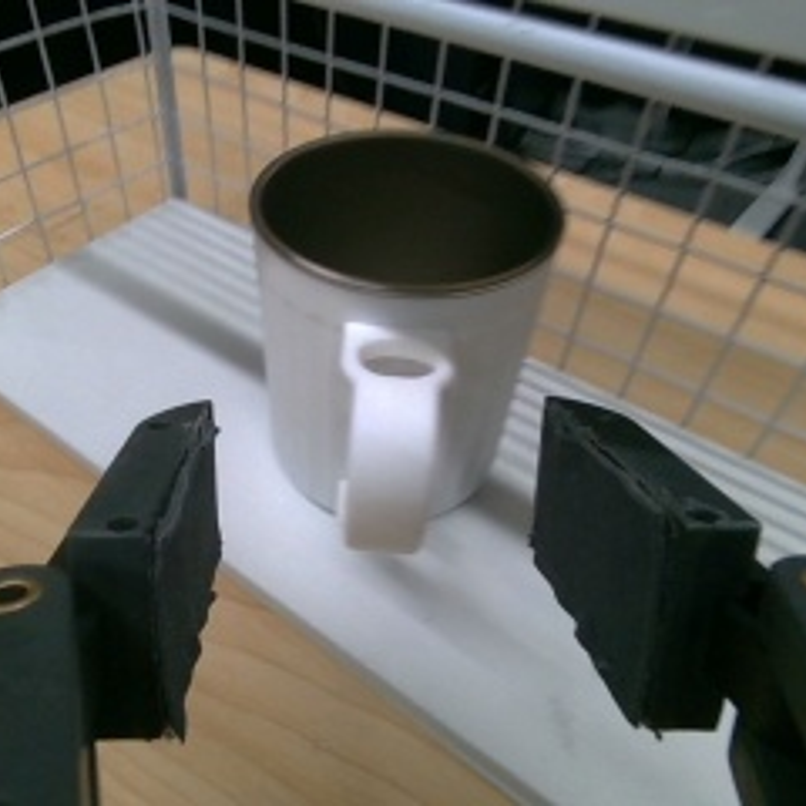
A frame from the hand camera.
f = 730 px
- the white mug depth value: 0.253 meters
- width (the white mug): 0.071 meters
